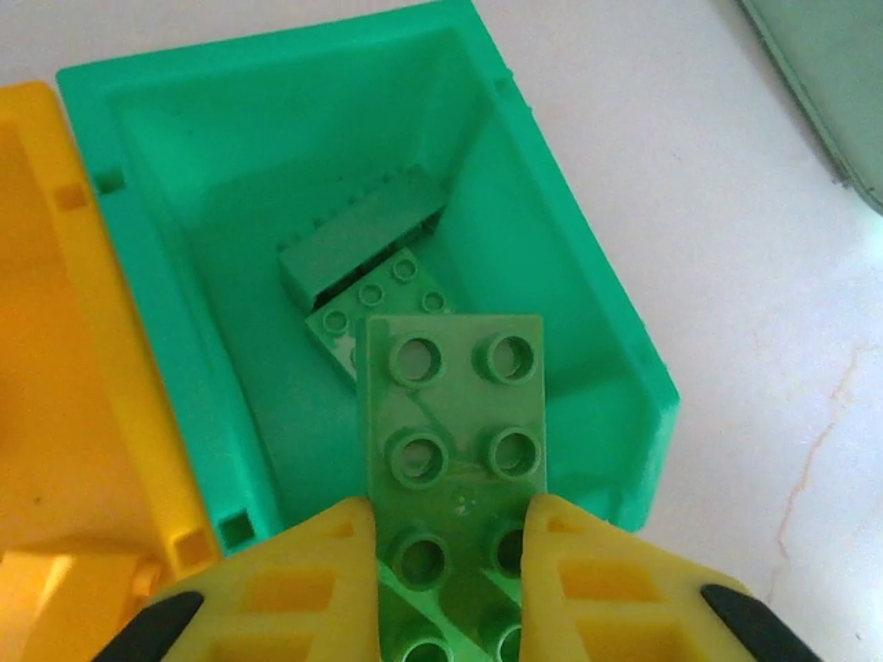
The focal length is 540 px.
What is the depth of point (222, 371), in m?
0.149
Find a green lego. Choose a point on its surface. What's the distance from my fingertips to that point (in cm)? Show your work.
Where the fingertips would meet: at (451, 532), depth ≈ 9.4 cm
Green lego: at (451, 396), depth ≈ 9.0 cm
Forward = object depth - fingertip depth = 9.0 - 9.4 = -0.4 cm
Right of the fingertips ≈ 0.0 cm
Down from the fingertips ≈ -2.4 cm
Distance = sqrt(forward^2 + right^2 + down^2) = sqrt((-0.4)^2 + 0.0^2 + (-2.4)^2) = 2.4 cm
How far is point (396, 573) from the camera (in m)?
0.083
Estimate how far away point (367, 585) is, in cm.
6.5
